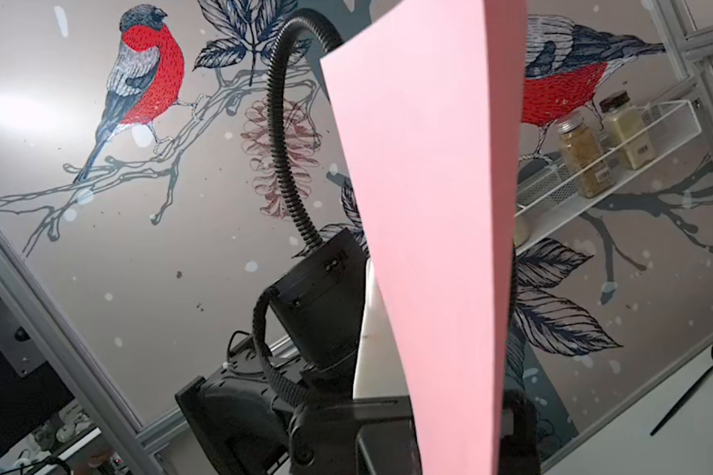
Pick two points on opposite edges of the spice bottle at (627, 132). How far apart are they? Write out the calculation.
Real size ~ 10.9 cm
Edges: (612, 95), (641, 167)
Size in pixels = sqrt((641 - 612)**2 + (167 - 95)**2) = 78 px
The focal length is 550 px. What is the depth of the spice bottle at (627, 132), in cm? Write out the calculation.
Depth = focal length * real size / size in pixels = 550 * 10.9 / 78 = 76.9 cm
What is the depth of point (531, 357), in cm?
93.6
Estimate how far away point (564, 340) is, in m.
0.946
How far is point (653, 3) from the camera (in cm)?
91.0
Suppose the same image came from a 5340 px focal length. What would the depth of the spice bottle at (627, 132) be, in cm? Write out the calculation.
Depth = focal length * real size / size in pixels = 5340 * 10.9 / 78 = 746.2 cm
